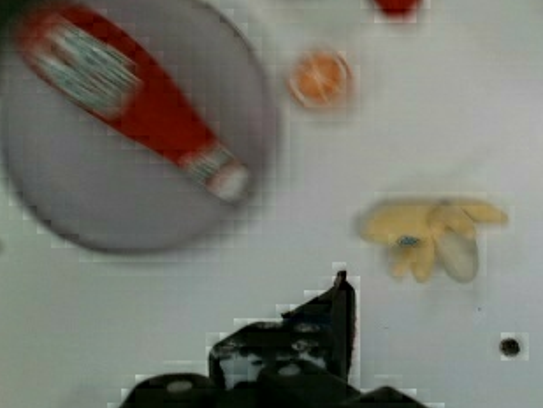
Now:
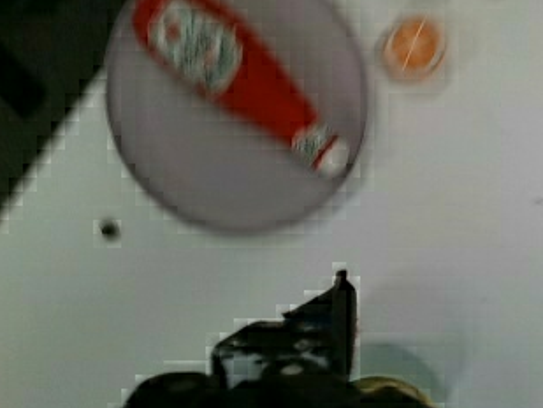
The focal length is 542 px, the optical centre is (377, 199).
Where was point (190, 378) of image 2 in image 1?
on the gripper
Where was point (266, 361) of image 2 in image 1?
on the gripper
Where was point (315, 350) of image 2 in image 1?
on the gripper
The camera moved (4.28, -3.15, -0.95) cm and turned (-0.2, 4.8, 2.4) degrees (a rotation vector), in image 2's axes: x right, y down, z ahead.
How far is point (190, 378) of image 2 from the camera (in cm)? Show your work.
Same point in image 1: it moves with the camera, so can't triangulate
Depth ≈ 9.6 cm
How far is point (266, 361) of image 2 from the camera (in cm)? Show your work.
Same point in image 1: it moves with the camera, so can't triangulate
Depth ≈ 10.5 cm
